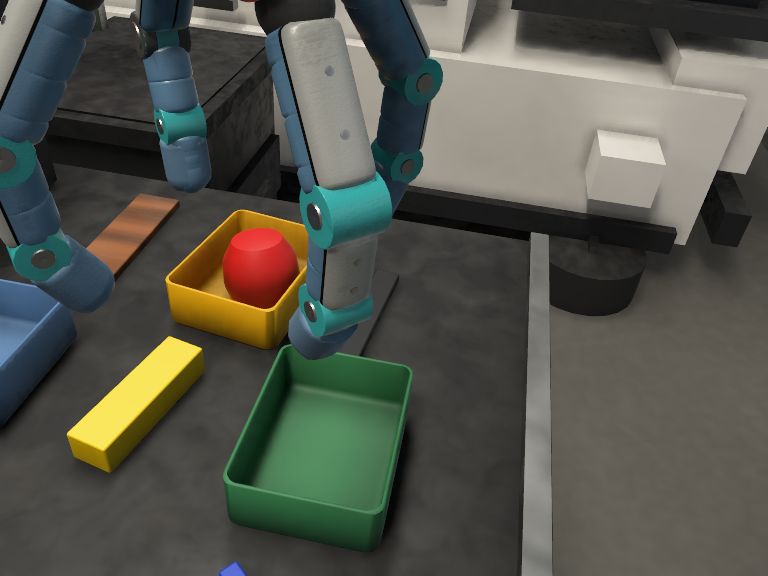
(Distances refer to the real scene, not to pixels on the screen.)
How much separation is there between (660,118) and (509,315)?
154.7 centimetres

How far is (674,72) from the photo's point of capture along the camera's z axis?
1.927m

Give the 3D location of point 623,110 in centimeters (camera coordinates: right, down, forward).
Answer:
(71.0, -52.6, 195.4)

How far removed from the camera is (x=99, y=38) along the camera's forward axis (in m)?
1.610

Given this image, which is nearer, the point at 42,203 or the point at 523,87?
the point at 42,203

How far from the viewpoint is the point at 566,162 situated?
6.840ft

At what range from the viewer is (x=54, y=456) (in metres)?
0.497

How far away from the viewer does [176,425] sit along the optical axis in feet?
1.733

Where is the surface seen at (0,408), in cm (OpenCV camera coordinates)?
(-29.4, 9.2, 50.6)

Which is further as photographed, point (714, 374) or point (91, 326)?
point (714, 374)

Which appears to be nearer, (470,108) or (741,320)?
(470,108)

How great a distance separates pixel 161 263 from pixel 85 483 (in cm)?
27.2

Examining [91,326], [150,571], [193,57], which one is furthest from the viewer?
[193,57]

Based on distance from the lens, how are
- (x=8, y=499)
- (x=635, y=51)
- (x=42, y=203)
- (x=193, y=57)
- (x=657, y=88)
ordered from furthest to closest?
1. (x=635, y=51)
2. (x=657, y=88)
3. (x=193, y=57)
4. (x=8, y=499)
5. (x=42, y=203)

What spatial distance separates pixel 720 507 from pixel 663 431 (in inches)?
9.49

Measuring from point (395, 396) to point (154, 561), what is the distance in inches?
8.56

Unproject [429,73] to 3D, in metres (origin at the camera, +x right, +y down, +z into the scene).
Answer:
(0.014, -0.065, 0.200)

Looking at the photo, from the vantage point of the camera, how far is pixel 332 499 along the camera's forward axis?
48.1 cm

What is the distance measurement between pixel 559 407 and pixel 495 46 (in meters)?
1.131

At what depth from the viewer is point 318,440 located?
522 mm

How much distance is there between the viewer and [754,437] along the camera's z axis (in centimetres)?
180.5

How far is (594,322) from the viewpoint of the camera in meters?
2.145

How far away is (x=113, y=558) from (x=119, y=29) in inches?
61.75
